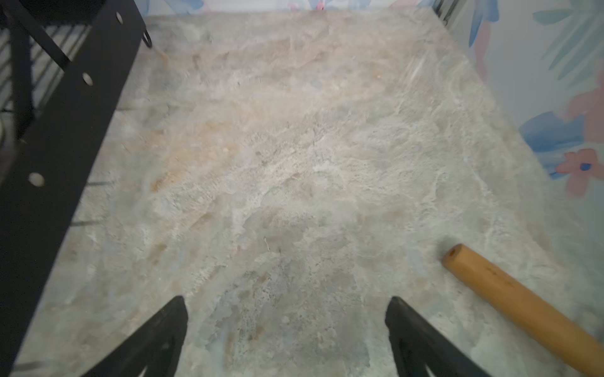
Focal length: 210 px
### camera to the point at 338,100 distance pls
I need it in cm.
25.8 cm

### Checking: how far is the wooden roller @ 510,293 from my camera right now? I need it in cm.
14.7 cm

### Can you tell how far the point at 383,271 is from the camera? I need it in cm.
17.1 cm

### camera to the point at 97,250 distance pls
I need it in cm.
17.4 cm

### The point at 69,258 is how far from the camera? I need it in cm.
17.1 cm

